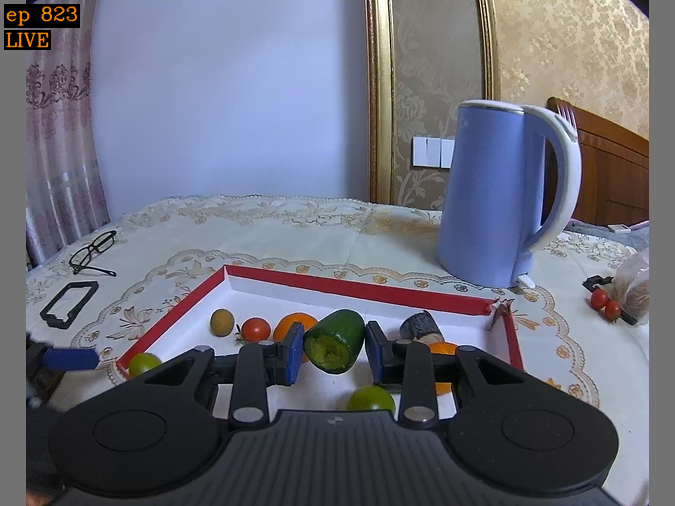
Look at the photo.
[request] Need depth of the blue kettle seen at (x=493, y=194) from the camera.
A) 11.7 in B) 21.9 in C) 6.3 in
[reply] A
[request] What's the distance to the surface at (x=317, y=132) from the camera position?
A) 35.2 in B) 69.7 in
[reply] A
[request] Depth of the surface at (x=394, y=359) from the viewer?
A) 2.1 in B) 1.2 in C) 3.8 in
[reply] C
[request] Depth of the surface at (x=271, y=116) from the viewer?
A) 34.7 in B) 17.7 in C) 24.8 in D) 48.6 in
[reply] A
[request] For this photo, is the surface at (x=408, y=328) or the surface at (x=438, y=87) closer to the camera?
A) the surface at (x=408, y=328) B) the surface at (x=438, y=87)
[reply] A
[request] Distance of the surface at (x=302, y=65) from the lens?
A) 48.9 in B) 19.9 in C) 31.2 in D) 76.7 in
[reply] C
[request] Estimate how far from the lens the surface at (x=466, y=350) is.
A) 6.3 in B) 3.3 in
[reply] B
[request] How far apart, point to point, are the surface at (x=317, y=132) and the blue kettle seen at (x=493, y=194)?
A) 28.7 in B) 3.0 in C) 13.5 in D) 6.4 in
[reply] A
